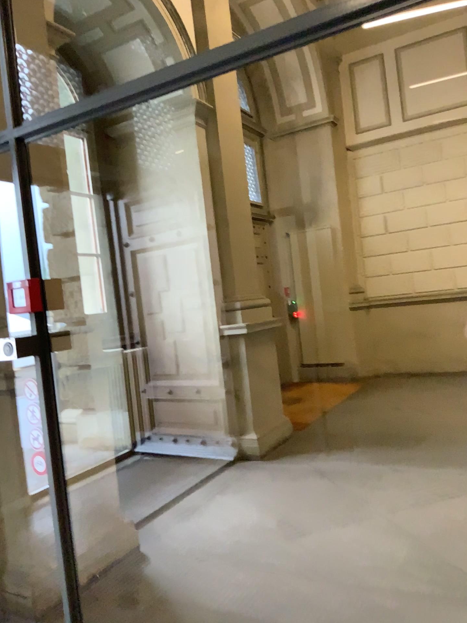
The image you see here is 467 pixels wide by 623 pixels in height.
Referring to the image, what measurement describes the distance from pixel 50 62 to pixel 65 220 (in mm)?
1053

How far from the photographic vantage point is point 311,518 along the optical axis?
360 centimetres

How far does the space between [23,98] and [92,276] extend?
1.42m

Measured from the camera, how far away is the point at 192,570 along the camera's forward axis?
121 inches

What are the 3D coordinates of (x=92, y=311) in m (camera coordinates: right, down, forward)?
(-0.91, 0.00, 3.36)

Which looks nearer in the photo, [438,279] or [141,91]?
[438,279]

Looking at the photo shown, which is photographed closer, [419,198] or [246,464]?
[419,198]

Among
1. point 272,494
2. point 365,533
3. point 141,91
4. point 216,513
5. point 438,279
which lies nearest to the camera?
point 438,279

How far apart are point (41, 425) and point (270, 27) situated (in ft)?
5.66

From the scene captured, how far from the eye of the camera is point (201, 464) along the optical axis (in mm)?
4890

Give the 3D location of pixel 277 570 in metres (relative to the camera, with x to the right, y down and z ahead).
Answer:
(0.25, 1.48, 2.99)

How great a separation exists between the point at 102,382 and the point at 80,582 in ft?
3.78

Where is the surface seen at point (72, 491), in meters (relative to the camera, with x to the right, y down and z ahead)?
(-0.94, 1.06, 3.06)

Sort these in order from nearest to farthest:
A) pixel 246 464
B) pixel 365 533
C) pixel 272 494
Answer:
pixel 365 533, pixel 272 494, pixel 246 464

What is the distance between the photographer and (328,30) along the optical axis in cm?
149

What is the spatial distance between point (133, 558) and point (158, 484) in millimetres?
1217

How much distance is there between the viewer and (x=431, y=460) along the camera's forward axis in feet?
14.6

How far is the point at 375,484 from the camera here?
160 inches

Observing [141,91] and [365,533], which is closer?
[141,91]

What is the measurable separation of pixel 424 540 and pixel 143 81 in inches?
116

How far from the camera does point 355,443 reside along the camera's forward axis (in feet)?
16.4

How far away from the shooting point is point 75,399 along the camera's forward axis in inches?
124

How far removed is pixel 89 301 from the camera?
338 cm
